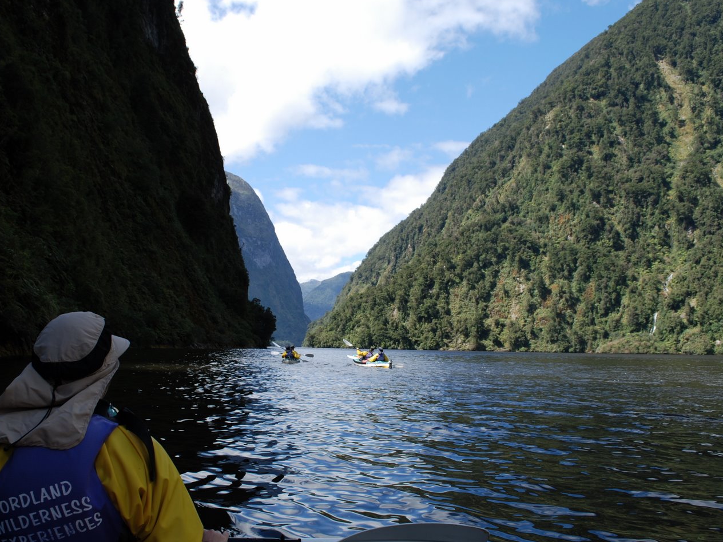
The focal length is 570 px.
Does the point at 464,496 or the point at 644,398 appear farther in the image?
the point at 644,398

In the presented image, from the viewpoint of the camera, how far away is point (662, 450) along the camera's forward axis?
38.6 feet

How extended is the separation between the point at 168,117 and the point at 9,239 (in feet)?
142

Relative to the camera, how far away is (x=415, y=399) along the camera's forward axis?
67.4 feet

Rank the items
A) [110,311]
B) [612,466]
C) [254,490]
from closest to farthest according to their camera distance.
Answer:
[254,490] → [612,466] → [110,311]

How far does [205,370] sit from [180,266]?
3154 centimetres

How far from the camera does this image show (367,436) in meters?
12.7

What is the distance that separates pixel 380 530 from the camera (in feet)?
17.8

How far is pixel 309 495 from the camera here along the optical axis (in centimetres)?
782

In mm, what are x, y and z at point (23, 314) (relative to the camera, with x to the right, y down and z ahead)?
(-14399, 1864, 23522)

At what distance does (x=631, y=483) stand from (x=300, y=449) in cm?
565

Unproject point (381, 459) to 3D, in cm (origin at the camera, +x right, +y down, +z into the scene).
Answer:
(34, 340, 1031)

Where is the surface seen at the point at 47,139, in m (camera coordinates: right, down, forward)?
(-19.29, -8.05, 34.12)

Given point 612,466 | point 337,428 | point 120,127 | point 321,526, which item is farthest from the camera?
point 120,127

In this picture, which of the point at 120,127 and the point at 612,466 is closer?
the point at 612,466

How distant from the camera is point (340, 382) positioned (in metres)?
27.5

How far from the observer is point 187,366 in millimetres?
28880

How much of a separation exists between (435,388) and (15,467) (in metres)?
23.6

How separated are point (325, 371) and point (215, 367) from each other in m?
8.98

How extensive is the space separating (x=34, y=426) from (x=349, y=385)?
23449mm

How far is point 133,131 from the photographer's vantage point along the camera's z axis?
55991 millimetres

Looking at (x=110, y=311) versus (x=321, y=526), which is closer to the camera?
(x=321, y=526)

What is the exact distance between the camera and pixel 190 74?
72310mm
